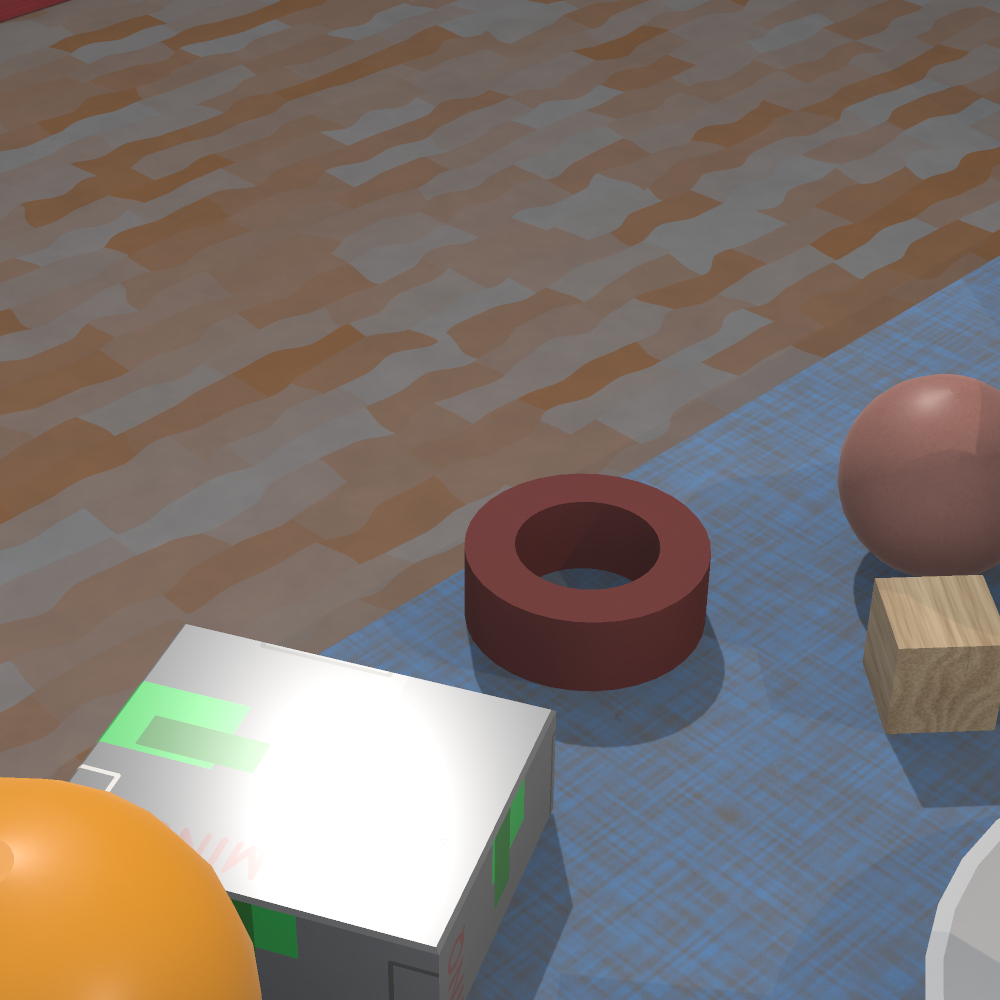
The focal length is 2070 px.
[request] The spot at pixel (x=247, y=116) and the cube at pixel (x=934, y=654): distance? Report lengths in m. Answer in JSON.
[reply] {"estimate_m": 2.20}
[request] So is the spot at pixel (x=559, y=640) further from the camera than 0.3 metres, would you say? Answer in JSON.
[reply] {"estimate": true}
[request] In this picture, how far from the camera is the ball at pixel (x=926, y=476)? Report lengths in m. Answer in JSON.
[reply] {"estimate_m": 0.45}
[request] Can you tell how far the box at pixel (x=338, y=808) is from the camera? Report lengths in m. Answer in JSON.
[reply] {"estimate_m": 0.38}
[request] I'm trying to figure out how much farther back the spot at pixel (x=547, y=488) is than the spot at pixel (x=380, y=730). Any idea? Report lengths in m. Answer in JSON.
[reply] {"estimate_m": 0.08}
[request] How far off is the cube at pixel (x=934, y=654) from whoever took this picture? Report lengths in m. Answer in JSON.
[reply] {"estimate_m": 0.42}
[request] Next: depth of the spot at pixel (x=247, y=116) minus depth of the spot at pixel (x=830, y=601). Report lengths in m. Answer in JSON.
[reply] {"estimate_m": 2.06}
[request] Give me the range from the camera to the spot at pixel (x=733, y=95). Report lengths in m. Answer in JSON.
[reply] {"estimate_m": 2.59}
